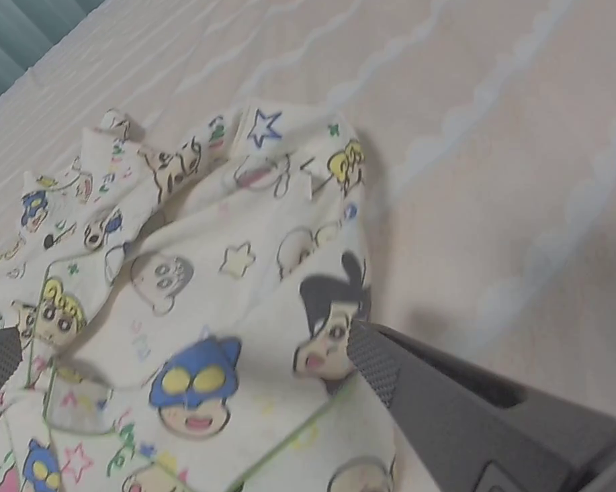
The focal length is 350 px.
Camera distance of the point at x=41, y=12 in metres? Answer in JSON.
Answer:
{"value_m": 0.886}
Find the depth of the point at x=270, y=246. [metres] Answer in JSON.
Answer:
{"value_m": 0.183}
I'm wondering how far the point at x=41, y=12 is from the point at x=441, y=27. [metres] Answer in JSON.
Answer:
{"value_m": 1.511}
